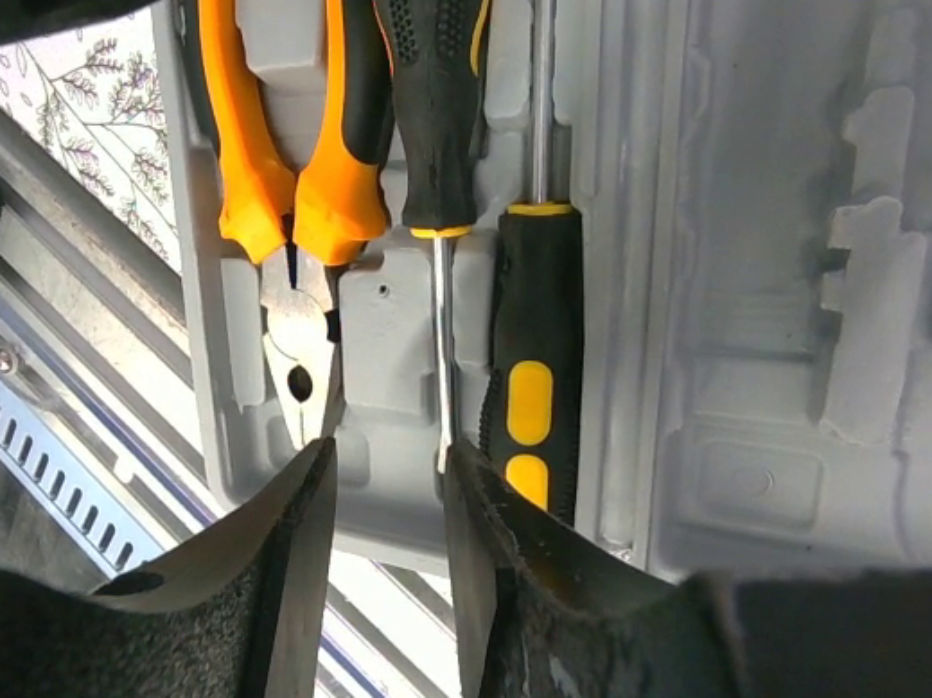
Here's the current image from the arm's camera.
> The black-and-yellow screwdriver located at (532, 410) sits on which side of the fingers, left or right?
I'd say right.
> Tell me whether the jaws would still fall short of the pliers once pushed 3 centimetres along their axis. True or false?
true
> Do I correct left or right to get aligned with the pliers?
That's left.
